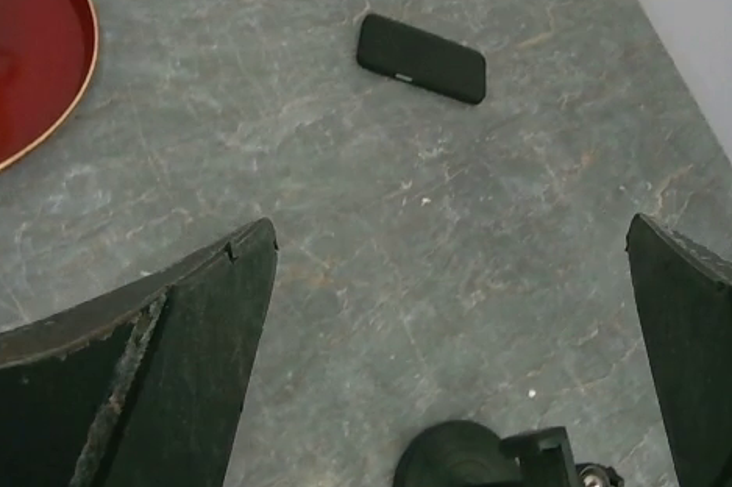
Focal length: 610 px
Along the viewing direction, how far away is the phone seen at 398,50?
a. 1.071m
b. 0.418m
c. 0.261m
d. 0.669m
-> d. 0.669m
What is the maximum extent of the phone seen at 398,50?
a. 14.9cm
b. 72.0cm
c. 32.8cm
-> a. 14.9cm
